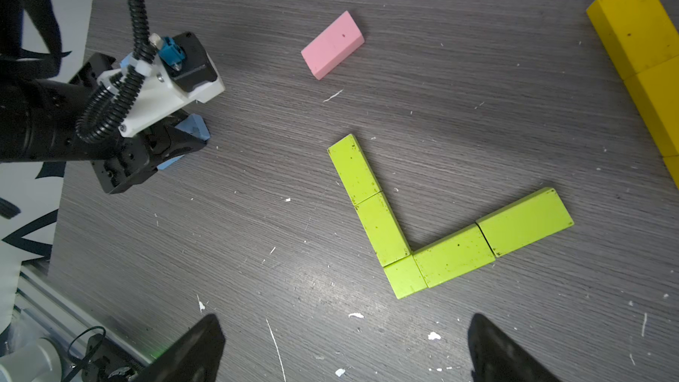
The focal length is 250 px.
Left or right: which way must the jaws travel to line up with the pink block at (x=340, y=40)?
left
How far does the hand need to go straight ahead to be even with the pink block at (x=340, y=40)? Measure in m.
approx. 0.22 m
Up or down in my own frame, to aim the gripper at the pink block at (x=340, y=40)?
up
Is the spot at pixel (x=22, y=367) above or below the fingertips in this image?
below
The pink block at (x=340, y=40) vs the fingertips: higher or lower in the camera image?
higher
